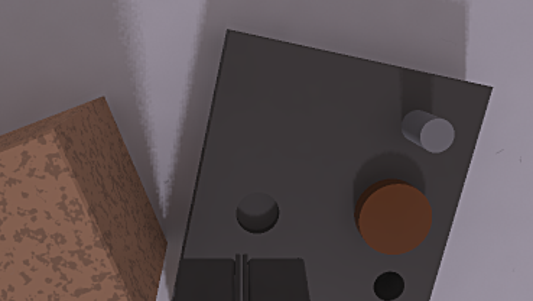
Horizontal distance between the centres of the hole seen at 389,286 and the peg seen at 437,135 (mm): 59
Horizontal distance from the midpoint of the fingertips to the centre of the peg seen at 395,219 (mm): 55
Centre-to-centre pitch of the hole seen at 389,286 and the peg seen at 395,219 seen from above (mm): 28
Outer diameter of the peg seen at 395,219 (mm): 25
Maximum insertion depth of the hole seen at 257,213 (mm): 4
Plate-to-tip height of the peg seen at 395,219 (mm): 7
